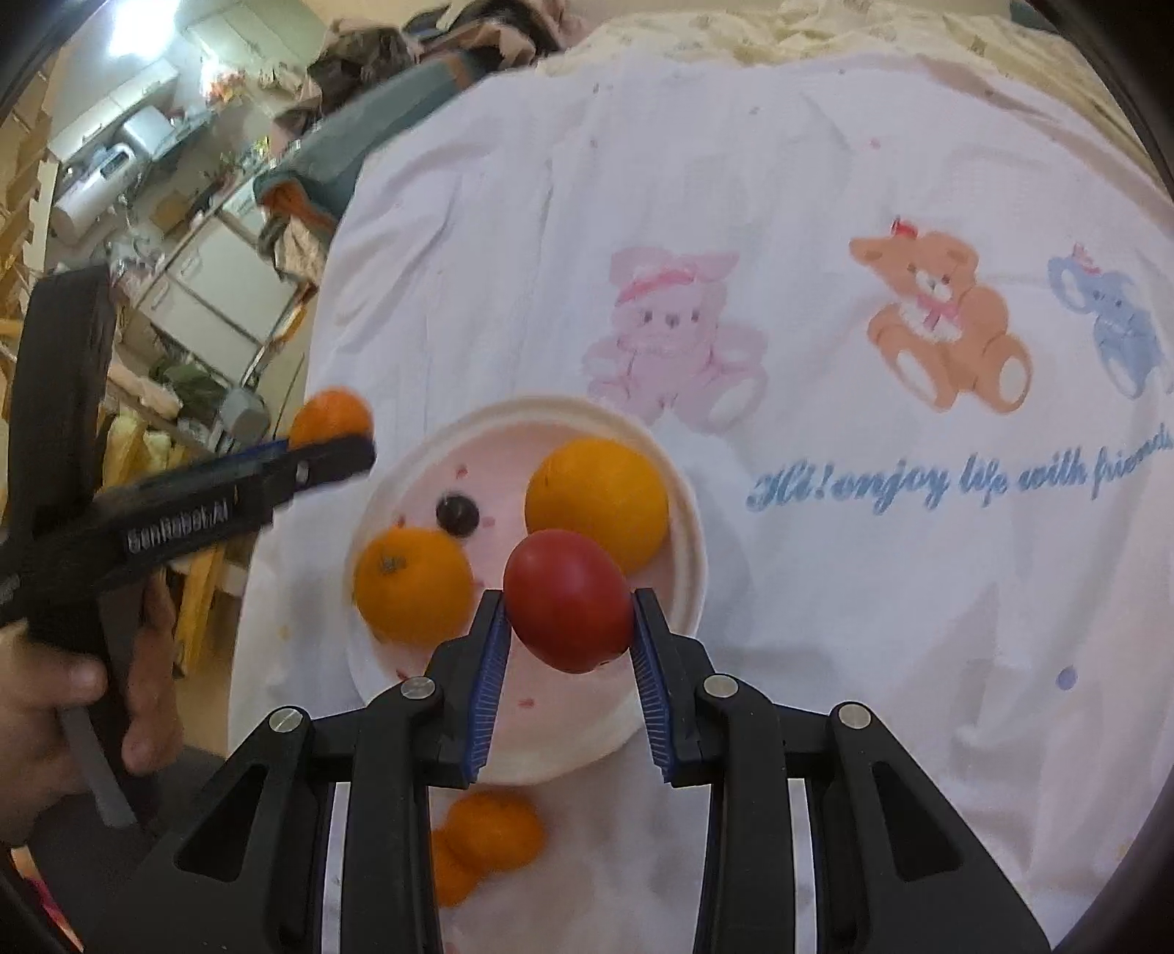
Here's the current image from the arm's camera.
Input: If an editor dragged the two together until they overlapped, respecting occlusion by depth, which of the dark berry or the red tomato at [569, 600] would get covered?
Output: The dark berry
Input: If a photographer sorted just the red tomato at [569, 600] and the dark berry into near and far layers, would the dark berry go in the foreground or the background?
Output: The background
